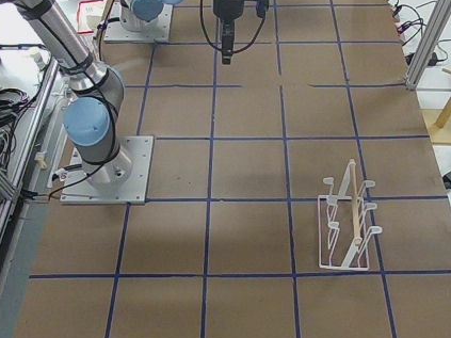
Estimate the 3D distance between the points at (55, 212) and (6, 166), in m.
1.137
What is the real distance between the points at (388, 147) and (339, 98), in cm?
26.2
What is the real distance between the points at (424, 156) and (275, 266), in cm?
61.7
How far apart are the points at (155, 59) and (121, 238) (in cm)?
76.1
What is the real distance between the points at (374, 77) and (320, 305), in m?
0.895
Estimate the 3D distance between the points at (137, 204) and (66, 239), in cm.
21.8
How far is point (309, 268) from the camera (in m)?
1.070
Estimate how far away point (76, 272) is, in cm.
106.4
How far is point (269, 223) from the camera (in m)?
1.140
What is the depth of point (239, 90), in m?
1.401
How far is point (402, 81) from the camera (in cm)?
140.3
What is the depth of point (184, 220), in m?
1.147
